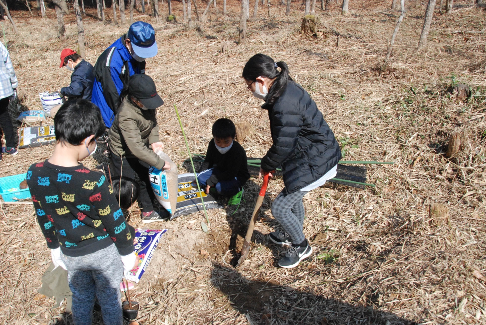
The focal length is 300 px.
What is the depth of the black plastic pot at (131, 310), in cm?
250.4
